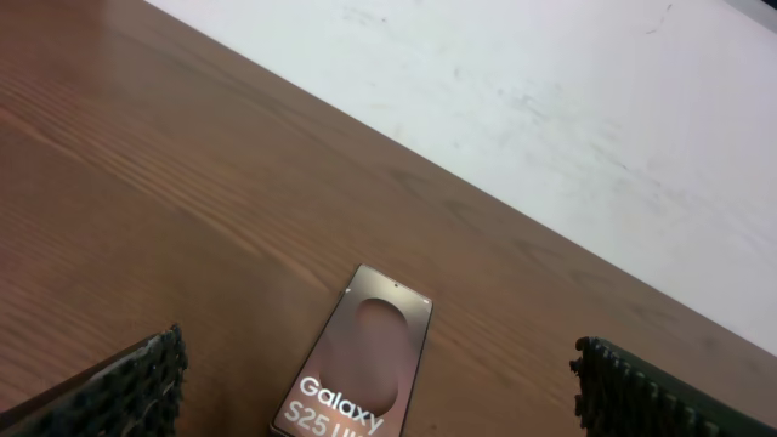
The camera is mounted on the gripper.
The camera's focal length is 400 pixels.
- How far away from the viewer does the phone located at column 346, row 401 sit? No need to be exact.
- 248 millimetres.
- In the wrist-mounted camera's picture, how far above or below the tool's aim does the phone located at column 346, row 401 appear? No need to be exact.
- 140 millimetres down.
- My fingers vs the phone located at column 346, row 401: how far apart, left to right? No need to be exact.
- 28 millimetres left.
